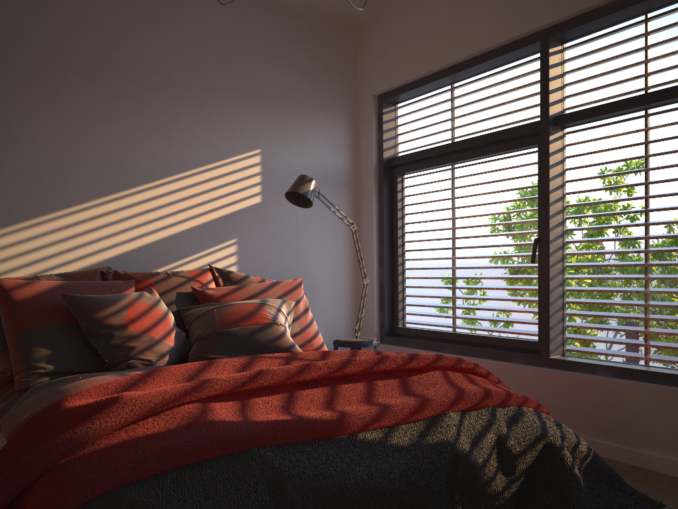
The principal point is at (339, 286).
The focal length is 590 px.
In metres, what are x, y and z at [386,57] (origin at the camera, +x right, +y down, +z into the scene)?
(0.36, -1.72, 4.41)

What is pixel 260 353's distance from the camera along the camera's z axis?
298cm

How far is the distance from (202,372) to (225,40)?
274 cm

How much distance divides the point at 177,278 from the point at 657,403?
269cm

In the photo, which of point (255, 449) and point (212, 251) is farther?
point (212, 251)

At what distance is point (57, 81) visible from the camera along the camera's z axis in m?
3.43

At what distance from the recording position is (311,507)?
169cm

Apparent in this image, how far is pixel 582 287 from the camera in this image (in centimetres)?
333

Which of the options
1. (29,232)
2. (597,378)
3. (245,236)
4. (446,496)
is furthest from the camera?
(245,236)

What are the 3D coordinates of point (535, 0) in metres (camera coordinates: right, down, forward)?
(1.12, -1.63, 3.33)

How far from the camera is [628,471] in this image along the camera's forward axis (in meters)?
2.83

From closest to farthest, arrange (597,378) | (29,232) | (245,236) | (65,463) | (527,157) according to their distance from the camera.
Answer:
1. (65,463)
2. (597,378)
3. (29,232)
4. (527,157)
5. (245,236)

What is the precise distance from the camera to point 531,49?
11.5 ft

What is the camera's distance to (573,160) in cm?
336

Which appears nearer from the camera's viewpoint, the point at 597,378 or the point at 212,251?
the point at 597,378

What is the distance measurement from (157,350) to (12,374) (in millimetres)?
700

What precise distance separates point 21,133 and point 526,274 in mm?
3083

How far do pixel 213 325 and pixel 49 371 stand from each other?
79cm

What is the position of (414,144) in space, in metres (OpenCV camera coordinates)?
(0.57, -1.07, 4.43)

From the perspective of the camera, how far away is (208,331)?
3016mm

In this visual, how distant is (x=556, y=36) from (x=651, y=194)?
106cm

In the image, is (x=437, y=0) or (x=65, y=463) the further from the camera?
(x=437, y=0)

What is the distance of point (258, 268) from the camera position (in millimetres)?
4208
